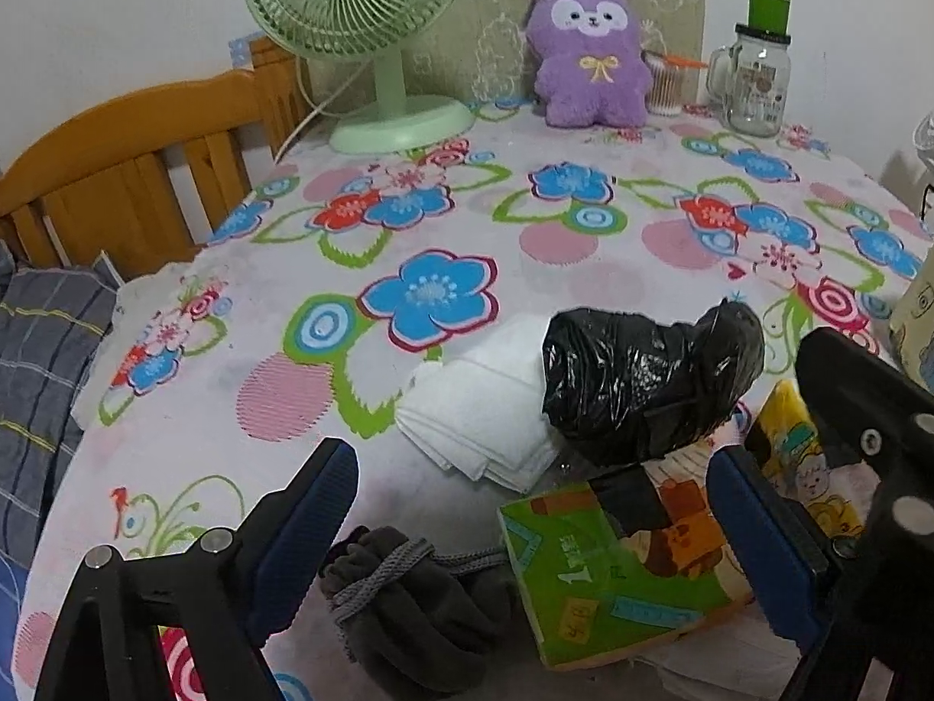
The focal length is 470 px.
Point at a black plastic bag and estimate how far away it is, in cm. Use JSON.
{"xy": [637, 388], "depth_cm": 13.8}
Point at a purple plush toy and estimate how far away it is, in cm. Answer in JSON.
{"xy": [594, 74], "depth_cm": 46.9}
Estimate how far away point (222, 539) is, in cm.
6.5
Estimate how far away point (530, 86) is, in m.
0.599
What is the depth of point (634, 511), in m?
0.130
